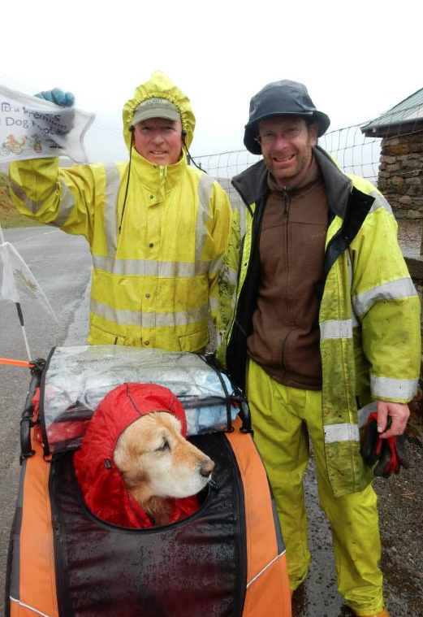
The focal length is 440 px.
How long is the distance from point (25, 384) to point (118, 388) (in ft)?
10.6

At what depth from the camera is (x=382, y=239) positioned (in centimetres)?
200

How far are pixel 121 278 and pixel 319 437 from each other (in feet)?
4.61

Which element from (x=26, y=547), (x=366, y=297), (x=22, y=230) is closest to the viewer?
(x=26, y=547)

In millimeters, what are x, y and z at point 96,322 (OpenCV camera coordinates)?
(-712, 85, 2730)

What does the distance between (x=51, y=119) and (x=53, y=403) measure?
4.76 feet

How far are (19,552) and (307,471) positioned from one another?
97.9 inches

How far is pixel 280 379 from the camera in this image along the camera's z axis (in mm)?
2340

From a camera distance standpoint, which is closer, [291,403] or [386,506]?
[291,403]

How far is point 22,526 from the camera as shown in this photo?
1513 millimetres

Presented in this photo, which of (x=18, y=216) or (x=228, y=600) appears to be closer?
(x=228, y=600)

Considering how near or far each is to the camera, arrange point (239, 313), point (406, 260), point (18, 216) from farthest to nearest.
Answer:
point (18, 216) → point (406, 260) → point (239, 313)

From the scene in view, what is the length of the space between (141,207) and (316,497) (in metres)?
2.34

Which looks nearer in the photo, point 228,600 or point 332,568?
point 228,600

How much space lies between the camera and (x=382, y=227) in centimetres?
201

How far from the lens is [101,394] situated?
75.0 inches

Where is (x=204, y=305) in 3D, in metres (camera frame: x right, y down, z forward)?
(-0.05, -0.02, 2.81)

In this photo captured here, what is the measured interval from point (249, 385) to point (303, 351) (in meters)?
0.43

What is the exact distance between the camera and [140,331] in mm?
2615

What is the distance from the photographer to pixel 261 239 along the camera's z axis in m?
2.32

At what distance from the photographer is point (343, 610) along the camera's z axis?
237 centimetres

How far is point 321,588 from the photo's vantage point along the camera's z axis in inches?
98.6

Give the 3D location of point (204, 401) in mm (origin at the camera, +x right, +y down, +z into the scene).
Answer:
(-33, 418, 2000)
